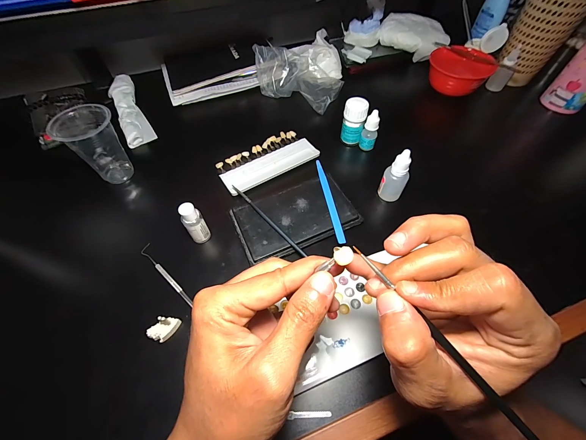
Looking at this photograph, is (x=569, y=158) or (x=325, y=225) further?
(x=569, y=158)

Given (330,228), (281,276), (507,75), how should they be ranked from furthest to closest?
1. (507,75)
2. (330,228)
3. (281,276)

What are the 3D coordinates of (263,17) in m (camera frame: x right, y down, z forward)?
(-0.064, -0.438, 0.577)

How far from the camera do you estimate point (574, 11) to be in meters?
0.40

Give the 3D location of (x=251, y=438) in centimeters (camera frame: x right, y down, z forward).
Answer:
(-2.1, 10.8, 13.1)

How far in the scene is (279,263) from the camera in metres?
0.19

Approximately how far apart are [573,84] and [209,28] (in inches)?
26.32

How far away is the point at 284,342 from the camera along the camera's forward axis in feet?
0.45

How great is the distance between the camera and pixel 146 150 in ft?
1.48

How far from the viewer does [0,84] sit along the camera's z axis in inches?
19.24

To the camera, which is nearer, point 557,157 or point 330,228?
point 330,228

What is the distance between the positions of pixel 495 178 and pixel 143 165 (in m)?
0.72

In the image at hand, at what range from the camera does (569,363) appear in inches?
35.66

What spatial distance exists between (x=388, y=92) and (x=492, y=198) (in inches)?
13.33

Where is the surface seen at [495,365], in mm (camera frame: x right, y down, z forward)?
(102, 73, 134)

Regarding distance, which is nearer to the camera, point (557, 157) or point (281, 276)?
point (281, 276)

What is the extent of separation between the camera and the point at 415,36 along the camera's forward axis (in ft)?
1.66

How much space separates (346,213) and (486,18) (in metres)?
0.48

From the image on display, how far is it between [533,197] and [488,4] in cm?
38.1

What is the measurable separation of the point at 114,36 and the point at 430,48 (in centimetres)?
60.0

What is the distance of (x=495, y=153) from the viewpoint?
22.52 inches

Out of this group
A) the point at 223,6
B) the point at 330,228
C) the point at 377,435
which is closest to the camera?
the point at 377,435

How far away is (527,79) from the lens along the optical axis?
0.49 m
